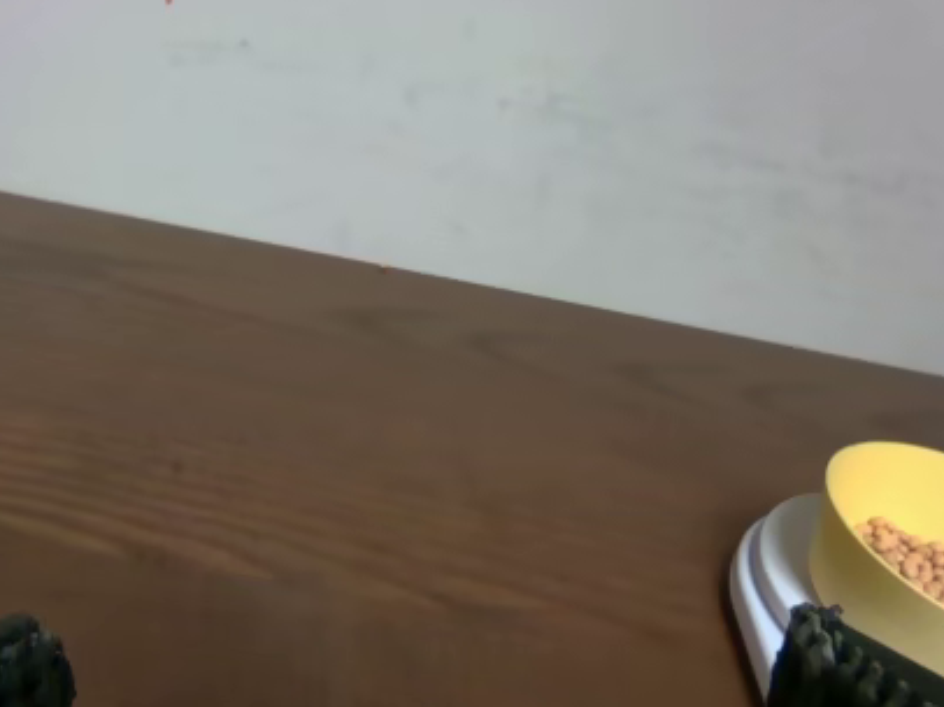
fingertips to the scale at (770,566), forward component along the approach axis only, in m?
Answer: about 0.195 metres
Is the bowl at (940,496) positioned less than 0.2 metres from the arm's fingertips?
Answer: no
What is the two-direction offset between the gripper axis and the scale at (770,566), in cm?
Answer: right by 15.1 centimetres, down by 14.0 centimetres
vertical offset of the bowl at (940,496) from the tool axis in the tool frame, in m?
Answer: down by 0.121 metres
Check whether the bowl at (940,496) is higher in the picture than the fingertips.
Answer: yes
